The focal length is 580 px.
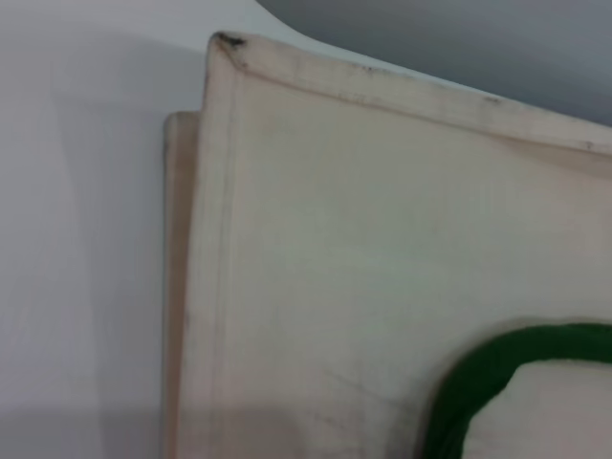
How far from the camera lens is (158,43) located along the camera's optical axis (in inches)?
11.98

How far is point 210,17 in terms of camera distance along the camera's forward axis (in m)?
0.325

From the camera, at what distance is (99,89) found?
0.278 m

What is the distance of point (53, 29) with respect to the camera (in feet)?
0.925

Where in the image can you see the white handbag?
[316,210]

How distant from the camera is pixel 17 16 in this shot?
273 mm

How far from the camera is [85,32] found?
0.290 meters

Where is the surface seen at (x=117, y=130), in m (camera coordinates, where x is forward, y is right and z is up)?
(0.272, -0.085, 0.047)

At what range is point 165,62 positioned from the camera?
30.1cm

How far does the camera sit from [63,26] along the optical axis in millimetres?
285
